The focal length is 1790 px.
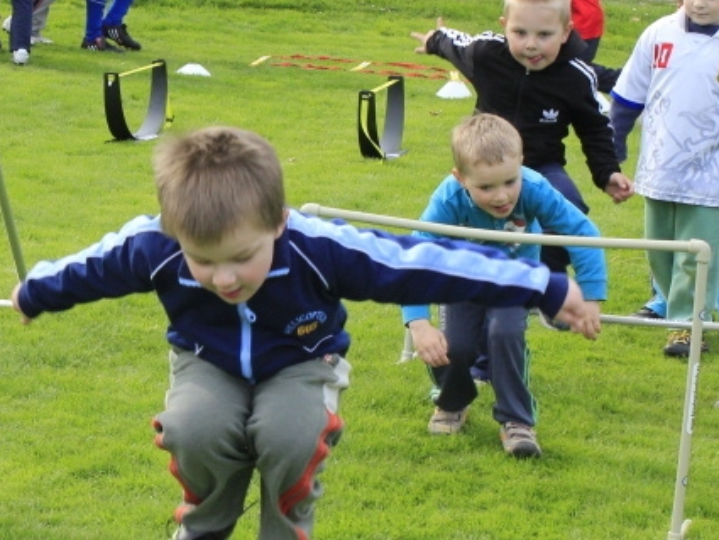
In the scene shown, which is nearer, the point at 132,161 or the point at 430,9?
the point at 132,161

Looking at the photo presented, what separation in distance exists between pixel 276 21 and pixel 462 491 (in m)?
9.43

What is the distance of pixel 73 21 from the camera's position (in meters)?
13.8

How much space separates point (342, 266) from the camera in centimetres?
386

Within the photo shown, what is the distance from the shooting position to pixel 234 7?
1476 cm

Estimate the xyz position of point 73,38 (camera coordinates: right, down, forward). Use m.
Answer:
(-2.14, -1.74, 13.24)

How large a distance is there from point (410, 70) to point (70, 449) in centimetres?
767

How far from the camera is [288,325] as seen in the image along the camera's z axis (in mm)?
3917

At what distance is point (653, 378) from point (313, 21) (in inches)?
324

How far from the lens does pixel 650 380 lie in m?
6.71

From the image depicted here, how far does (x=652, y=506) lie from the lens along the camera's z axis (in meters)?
5.38

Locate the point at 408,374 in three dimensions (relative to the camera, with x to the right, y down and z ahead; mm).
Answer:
(175, 378, 6502)

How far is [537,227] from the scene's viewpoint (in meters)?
5.67

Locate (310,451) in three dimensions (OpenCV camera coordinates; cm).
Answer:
(-11, 39, 390)

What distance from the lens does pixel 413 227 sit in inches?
173

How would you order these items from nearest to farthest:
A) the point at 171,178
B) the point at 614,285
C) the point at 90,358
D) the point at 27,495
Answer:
the point at 171,178 → the point at 27,495 → the point at 90,358 → the point at 614,285

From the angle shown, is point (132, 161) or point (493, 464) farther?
point (132, 161)

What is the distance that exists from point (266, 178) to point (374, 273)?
381 mm

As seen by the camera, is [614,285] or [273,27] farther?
[273,27]

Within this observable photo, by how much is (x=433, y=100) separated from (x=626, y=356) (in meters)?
5.06

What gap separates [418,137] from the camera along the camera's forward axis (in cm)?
1056

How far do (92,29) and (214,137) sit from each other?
9.47m

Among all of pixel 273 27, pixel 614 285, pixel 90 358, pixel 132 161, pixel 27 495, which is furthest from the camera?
pixel 273 27
